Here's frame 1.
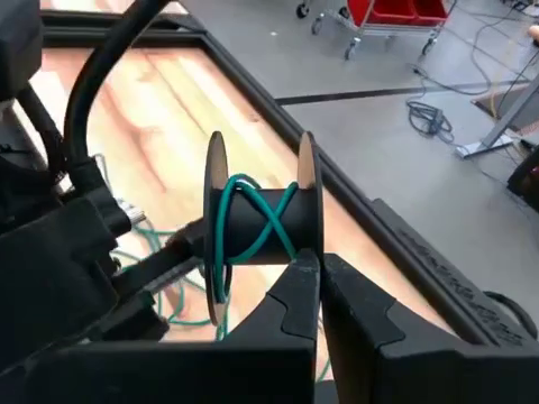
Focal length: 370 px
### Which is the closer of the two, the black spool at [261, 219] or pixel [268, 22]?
The black spool at [261, 219]

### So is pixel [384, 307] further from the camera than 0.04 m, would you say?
Yes

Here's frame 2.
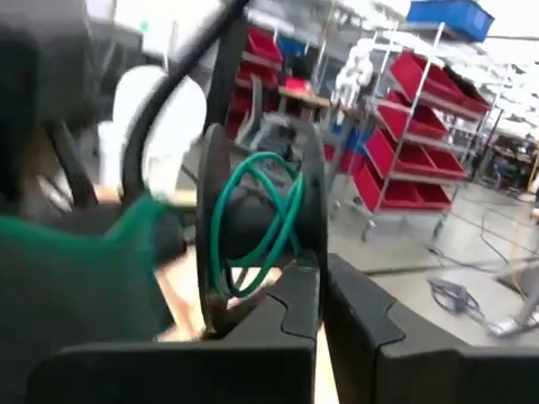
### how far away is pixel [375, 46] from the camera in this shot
3.17 m

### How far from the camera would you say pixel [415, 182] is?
3.31 m

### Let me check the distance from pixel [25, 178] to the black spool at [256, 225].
0.07 m

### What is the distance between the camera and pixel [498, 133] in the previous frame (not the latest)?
2.34 m

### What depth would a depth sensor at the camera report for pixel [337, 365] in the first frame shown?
0.08 m

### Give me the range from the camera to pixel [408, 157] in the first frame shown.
2.07 m

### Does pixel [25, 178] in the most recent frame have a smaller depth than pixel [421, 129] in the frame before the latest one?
Yes

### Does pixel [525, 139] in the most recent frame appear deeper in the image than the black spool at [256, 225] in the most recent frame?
Yes

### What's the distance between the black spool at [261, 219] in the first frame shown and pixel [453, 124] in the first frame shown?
2.82 m

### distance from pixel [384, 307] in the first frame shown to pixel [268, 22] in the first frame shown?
3.24 m

